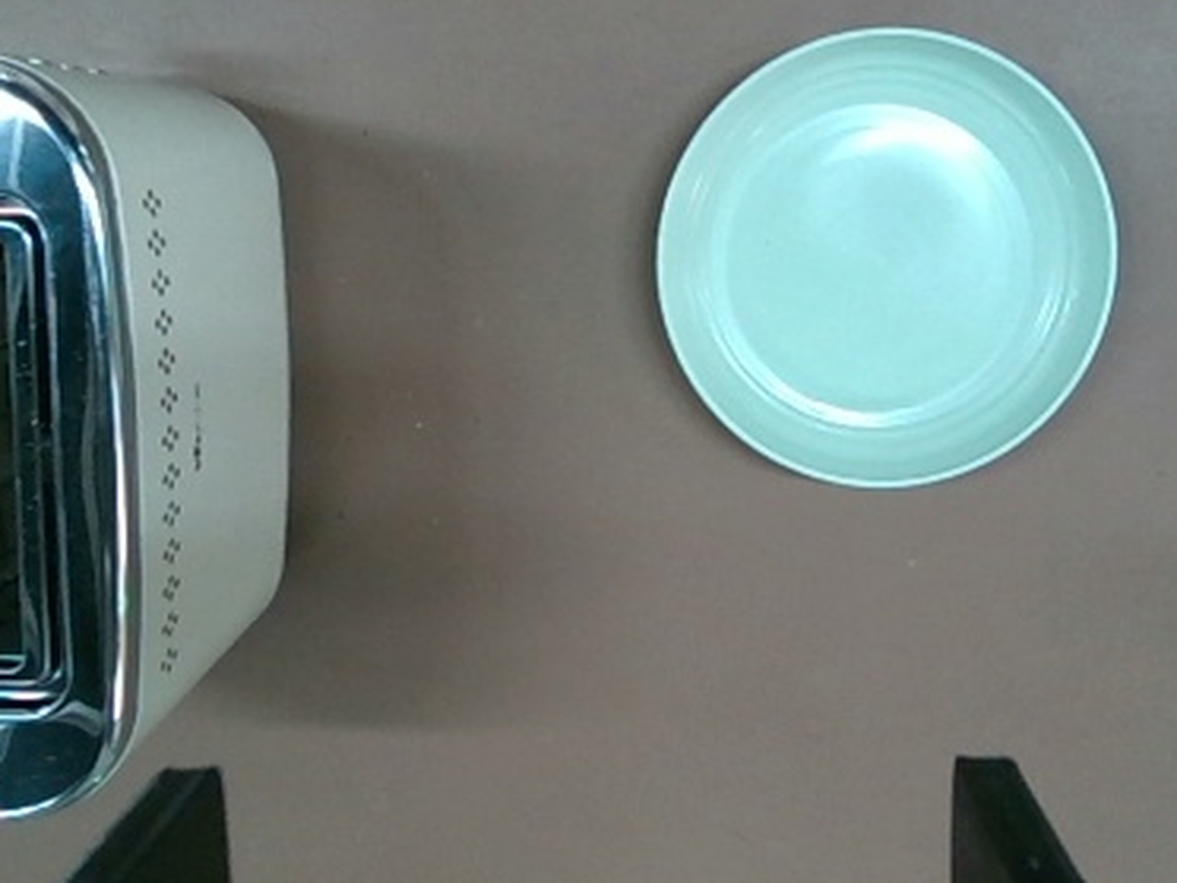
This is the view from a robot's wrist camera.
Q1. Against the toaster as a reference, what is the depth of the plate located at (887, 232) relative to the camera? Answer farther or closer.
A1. Farther

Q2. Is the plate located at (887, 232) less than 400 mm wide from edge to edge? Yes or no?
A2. Yes

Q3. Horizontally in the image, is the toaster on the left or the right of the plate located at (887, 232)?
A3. Left

